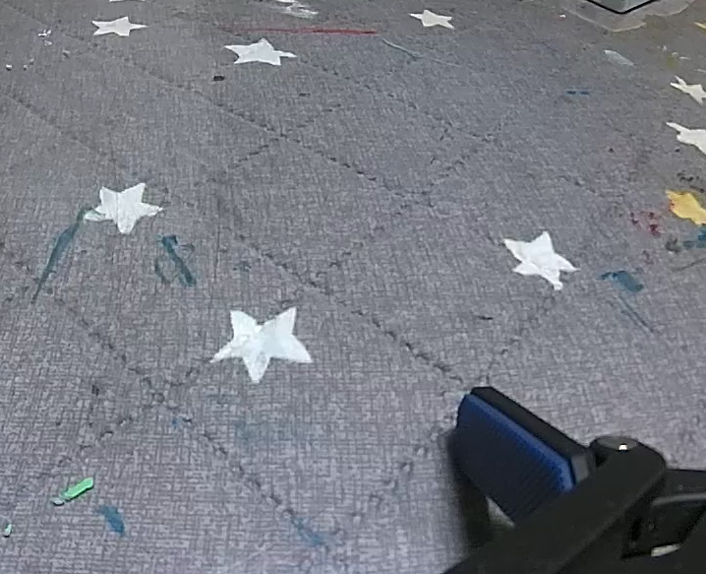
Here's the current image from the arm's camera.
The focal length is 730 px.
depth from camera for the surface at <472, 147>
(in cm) 25.8 centimetres
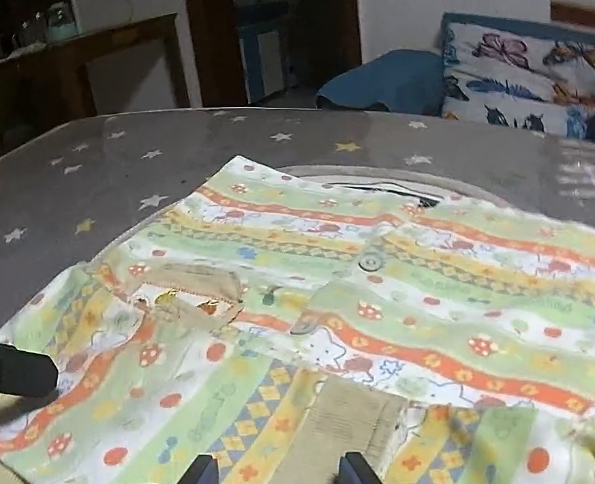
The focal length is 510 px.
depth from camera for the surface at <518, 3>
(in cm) 169.8 centimetres
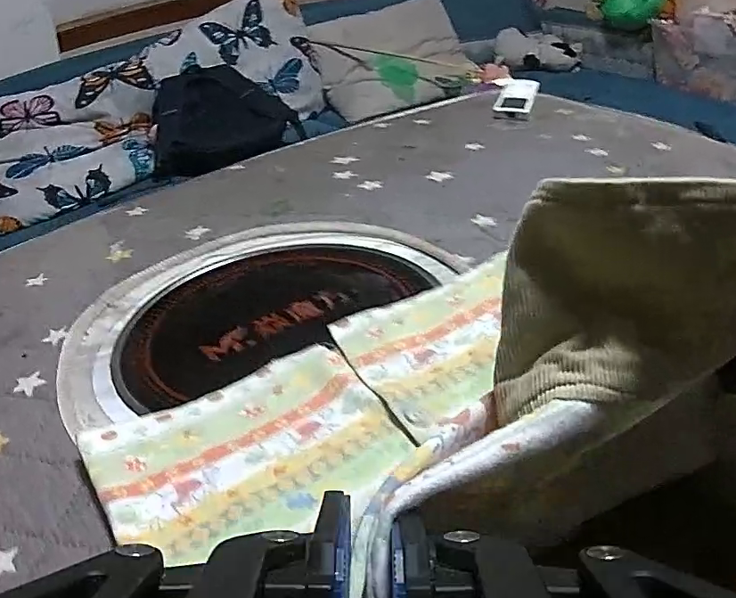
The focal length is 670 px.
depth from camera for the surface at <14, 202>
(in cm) 160.1 centimetres
